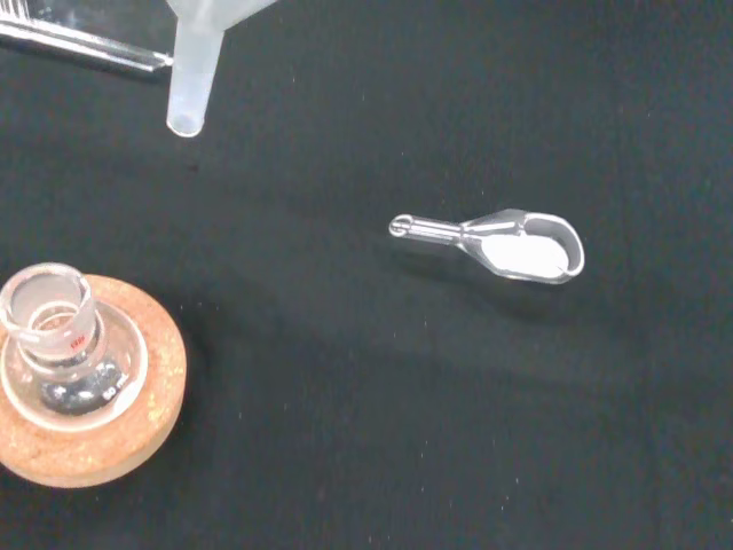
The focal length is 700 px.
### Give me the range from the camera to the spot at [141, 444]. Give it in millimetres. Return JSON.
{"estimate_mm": 261}

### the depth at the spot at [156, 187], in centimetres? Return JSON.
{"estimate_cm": 34}

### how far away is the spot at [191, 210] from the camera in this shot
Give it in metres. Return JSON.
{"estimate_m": 0.34}

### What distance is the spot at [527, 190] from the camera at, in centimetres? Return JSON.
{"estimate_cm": 40}

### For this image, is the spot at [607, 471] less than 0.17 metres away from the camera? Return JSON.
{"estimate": false}

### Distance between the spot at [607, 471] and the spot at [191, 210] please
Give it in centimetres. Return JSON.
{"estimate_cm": 24}

